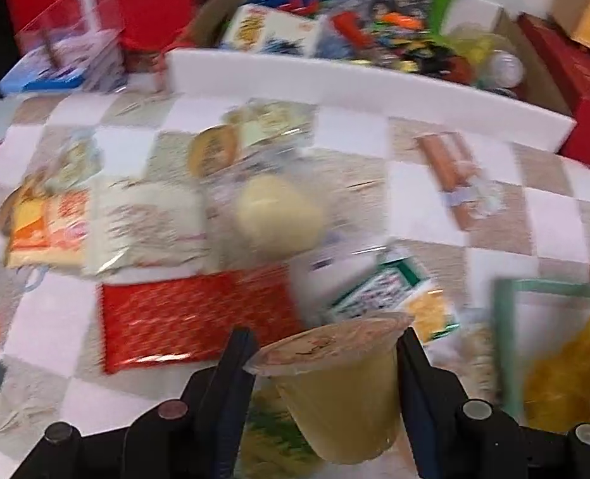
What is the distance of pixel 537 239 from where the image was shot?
269 mm

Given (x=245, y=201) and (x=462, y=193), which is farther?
(x=462, y=193)

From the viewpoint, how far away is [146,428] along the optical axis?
2.74 inches

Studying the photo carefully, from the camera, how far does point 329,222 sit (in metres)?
0.23

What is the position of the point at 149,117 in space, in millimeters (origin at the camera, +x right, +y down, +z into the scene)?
(-124, -103, 304)

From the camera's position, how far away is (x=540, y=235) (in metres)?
0.27

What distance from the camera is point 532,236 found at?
27.0 centimetres

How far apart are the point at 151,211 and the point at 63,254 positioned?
70mm

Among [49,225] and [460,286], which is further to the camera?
[460,286]

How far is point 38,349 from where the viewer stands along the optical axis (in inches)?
8.14

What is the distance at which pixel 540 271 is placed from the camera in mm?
257

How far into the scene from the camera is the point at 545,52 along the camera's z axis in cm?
41.2

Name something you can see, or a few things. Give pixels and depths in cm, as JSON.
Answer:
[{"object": "bench", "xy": [544, 209], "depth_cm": 28.3}, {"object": "jelly cup", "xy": [338, 392], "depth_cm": 8.8}]

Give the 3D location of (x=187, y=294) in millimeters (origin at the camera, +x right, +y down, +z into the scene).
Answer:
(-65, 33, 228)

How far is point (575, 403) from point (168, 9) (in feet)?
1.75

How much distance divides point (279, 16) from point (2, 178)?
350 millimetres

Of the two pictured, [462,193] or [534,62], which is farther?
[534,62]

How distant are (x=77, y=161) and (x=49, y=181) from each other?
3.0 centimetres
